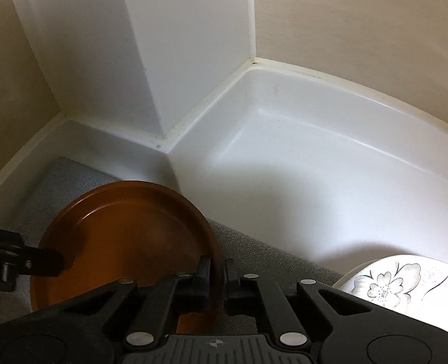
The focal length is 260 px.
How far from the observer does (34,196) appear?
219mm

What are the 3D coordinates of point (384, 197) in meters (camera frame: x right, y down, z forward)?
(0.142, 0.011, 0.200)

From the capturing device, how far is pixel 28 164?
21.9cm

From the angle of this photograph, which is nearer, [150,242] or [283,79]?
[150,242]

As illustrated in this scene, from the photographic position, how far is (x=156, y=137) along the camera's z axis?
201mm

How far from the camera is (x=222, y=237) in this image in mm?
184

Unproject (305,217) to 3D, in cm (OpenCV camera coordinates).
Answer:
(6.2, 2.6, 19.1)

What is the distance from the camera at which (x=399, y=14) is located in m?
0.132

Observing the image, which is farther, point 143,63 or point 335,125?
point 335,125

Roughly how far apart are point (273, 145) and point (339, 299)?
0.184 m

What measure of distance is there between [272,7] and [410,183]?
0.662ft

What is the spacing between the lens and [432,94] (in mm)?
158

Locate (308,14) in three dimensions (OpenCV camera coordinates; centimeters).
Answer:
(6.9, -13.9, 17.4)

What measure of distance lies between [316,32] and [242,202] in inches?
6.19

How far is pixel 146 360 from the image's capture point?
45 mm

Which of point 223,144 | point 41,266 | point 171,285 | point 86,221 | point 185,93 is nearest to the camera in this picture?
point 171,285

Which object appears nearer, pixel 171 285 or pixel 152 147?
pixel 171 285

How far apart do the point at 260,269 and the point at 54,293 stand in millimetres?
145

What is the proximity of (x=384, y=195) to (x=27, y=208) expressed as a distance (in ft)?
1.126

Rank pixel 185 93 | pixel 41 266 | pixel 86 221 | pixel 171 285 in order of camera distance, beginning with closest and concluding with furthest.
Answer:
pixel 171 285, pixel 41 266, pixel 86 221, pixel 185 93

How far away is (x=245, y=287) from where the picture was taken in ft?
0.313

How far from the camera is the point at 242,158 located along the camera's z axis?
236 mm

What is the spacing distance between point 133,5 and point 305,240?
196 millimetres
